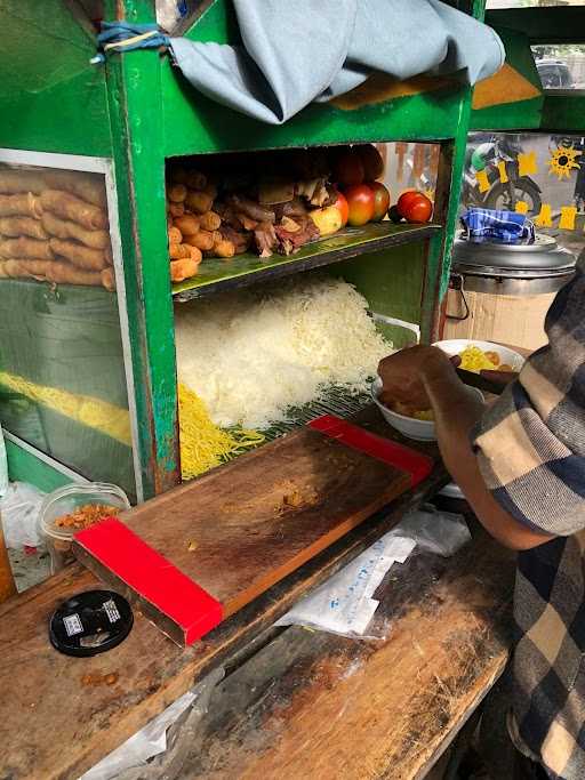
the depth at the spot at (293, 557), in feet? Number only.
4.0
The white bowl at (408, 421) — depth, in feet? Number only.
5.0
Who is nearer to the camera, the spot at (558, 380) or the spot at (317, 77)?
spot at (558, 380)
